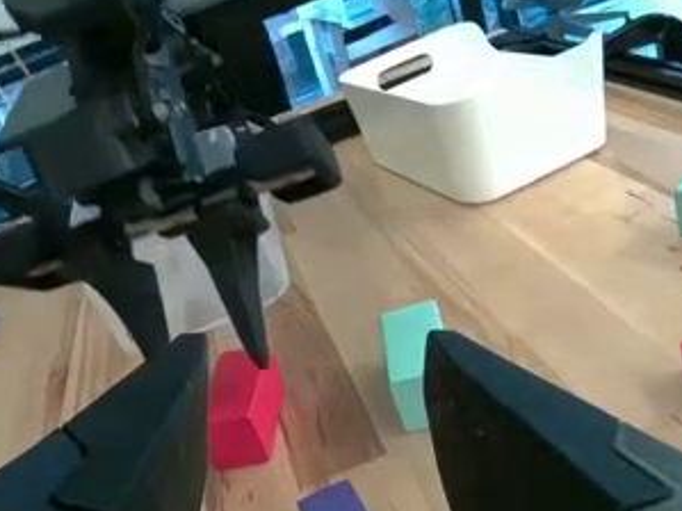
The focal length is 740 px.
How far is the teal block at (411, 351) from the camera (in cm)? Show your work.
Real size ≈ 6.3 cm
Edge pixels: (411, 306), (411, 430)
Size in pixels = 430 − 306 = 124 px
Depth = focal length × real size ÷ size in pixels = 740 × 6.3 ÷ 124 = 37.6 cm
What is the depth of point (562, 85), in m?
0.494
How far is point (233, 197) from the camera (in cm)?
36.6
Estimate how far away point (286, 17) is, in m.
1.193
